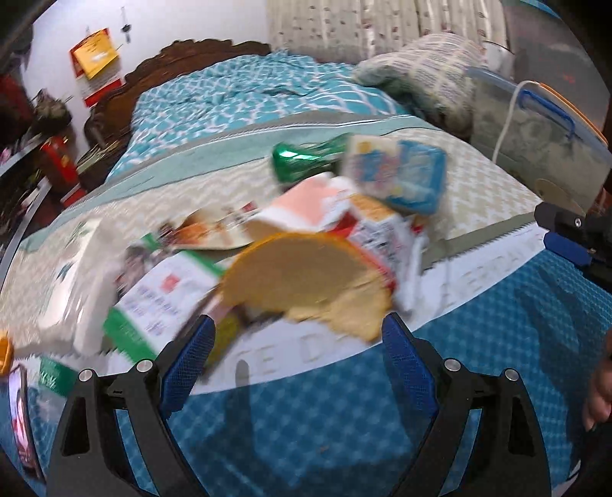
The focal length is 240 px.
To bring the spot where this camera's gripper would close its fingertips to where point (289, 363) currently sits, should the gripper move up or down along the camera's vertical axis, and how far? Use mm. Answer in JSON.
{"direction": "down", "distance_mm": 33}

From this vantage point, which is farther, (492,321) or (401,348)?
(492,321)

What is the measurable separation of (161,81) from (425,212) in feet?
7.126

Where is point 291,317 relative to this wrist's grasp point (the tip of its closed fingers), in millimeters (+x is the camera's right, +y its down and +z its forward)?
(-6, 7, 25)

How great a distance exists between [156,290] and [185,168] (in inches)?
11.83

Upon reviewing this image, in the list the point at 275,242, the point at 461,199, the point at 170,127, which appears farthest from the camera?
the point at 170,127

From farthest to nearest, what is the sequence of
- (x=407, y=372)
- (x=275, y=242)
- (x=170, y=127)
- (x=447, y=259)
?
(x=170, y=127), (x=447, y=259), (x=275, y=242), (x=407, y=372)

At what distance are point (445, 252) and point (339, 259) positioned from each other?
11.8 cm

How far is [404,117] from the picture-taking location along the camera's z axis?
432 mm

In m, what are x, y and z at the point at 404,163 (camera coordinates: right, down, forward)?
(0.090, -0.080, 0.176)

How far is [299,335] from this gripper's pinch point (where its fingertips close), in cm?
2.6

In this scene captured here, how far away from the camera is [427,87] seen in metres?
0.434

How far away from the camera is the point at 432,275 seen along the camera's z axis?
6.60 inches

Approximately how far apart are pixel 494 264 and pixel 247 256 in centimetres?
21.8

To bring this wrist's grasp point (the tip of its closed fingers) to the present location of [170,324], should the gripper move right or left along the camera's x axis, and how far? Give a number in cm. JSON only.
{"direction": "left", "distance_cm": 8.3}

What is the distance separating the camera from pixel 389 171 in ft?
0.603

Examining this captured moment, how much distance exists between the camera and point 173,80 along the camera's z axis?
1281mm

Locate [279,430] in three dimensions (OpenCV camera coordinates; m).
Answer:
(-0.012, 0.101, 0.108)

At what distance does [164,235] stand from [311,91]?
0.885 m

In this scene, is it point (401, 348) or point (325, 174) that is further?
point (325, 174)

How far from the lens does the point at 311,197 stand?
170mm

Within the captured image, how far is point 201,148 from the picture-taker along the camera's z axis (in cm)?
38.2

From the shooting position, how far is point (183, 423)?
0.110 metres

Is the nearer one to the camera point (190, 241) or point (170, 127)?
point (190, 241)

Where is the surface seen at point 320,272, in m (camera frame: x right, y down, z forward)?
(0.012, 0.010, 0.137)

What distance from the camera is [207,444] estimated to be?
0.101 meters

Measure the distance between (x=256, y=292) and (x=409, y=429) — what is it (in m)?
0.127
